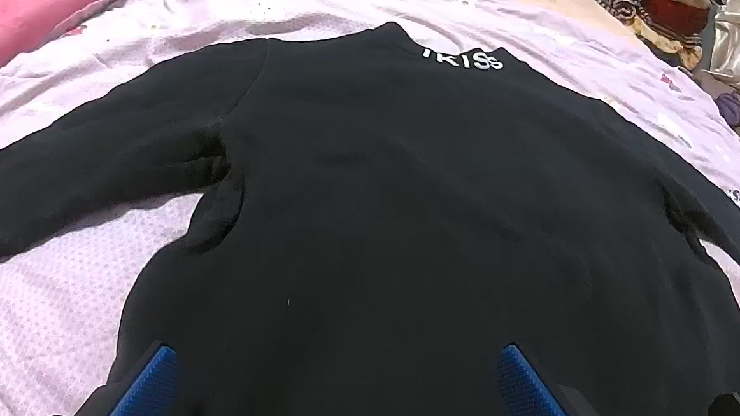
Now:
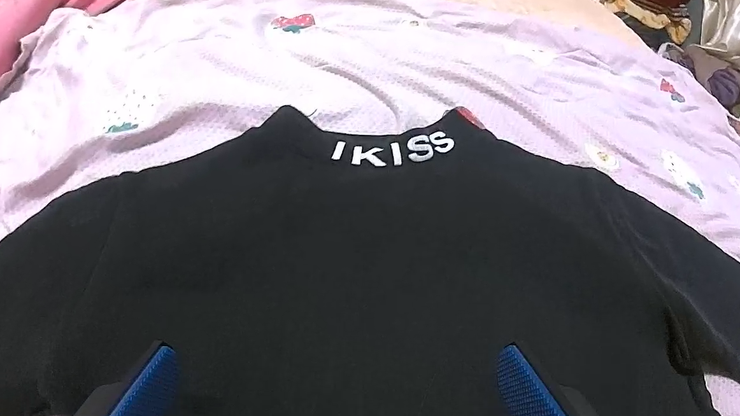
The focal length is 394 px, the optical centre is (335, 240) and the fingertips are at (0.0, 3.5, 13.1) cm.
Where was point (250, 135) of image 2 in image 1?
[367, 33]
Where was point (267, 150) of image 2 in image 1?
[378, 42]
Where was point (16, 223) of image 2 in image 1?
[164, 62]
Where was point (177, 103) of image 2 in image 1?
[302, 12]
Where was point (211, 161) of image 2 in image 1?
[339, 44]
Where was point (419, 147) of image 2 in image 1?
[480, 59]
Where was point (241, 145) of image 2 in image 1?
[361, 37]
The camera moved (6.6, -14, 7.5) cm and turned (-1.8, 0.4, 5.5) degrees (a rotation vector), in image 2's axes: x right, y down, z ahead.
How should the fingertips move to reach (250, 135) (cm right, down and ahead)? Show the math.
In image 1: (367, 33)
Lens distortion: too large to triangulate
Depth: about 26.1 cm
Right of the camera: about -5.8 cm
Down from the camera: about -7.2 cm
Offset = (right, down, depth) - fingertips = (-5.8, -7.2, 26.1) - (0.0, 3.5, 13.1) = (-5.8, -10.7, 13.0) cm
Would closing now pinch that exact spot? no
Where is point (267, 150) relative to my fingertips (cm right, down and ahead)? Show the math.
In image 1: (378, 42)
Lens distortion: too large to triangulate
Depth: about 25.5 cm
Right of the camera: about -4.5 cm
Down from the camera: about -6.0 cm
Offset = (right, down, depth) - fingertips = (-4.5, -6.0, 25.5) - (0.0, 3.5, 13.1) = (-4.5, -9.5, 12.4) cm
Would closing now pinch that exact spot? no
